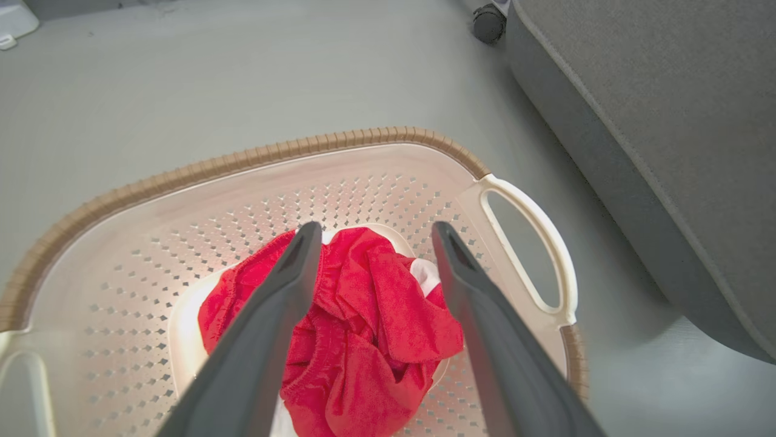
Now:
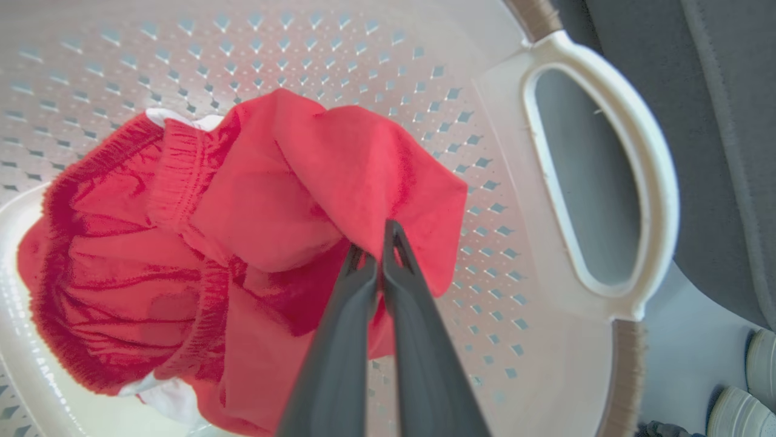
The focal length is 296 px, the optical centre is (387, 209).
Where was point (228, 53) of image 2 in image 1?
[326, 197]
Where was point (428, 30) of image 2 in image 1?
[429, 177]
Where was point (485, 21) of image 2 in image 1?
[455, 173]
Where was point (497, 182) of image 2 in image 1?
[481, 253]
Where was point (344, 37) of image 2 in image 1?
[386, 183]
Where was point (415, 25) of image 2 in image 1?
[423, 175]
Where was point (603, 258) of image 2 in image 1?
[626, 321]
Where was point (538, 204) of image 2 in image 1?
[504, 262]
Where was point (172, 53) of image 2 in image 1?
[299, 200]
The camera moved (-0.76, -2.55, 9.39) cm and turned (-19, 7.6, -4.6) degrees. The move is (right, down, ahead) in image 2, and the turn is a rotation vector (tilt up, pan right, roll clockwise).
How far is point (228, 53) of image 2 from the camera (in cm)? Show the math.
In image 1: (326, 197)
Lens distortion: small
Corrected for the turn = (326, 197) rotated by (19, -7.6, 4.6) degrees = (282, 83)
Disparity in x = 282 − 228 = 54 px
Pixels from centre = 282 − 387 = -105 px
Depth = (focal length × move right − pixels from centre × move ahead) ÷ disparity = (296 × (-0.76) − (-105) × 9.39) ÷ 54 = (-224.96 − (-985.95)) ÷ 54 = 760.99 ÷ 54 = 14.1 cm
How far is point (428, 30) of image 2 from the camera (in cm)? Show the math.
In image 1: (429, 177)
Lens distortion: small
Corrected for the turn = (429, 177) rotated by (19, -7.6, 4.6) degrees = (398, 73)
Disparity in y = 73 − 30 = 43 px
Pixels from centre = 73 − 209 = -136 px
Depth = (focal length × move down − pixels from centre × move ahead) ÷ disparity = (296 × (-2.55) − (-136) × 9.39) ÷ 43 = (-754.8 − (-1277.04)) ÷ 43 = 522.24 ÷ 43 = 12.1 cm
